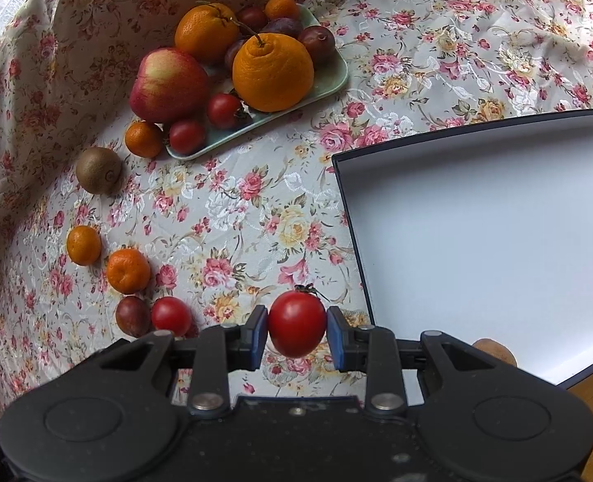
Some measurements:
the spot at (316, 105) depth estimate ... 256 mm.
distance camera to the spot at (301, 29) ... 244 mm.
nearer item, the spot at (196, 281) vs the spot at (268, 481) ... The spot at (268, 481).
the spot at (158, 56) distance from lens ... 212 mm.
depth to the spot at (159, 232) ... 271 mm.
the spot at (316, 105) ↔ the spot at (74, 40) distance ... 274 mm.
